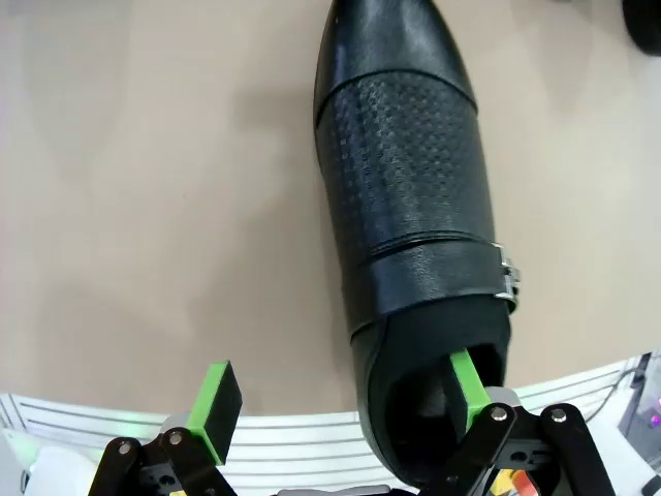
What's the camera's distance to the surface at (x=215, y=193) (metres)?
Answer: 0.191 metres.
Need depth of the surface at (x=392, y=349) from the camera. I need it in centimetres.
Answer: 13.1 centimetres.
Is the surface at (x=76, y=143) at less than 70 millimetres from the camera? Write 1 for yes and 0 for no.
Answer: 0
